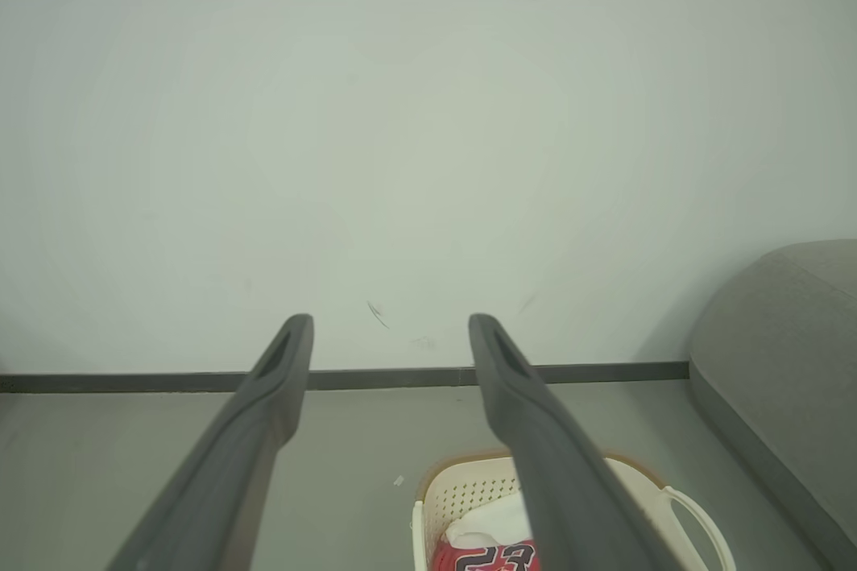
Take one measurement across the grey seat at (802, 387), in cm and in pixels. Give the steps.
Physical size ≈ 38.5 cm
Edge pixels: (802, 244), (802, 528)
Apparent size = 528 − 244 = 284 px
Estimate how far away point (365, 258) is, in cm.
61.4
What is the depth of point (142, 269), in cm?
61.0
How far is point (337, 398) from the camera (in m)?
0.725
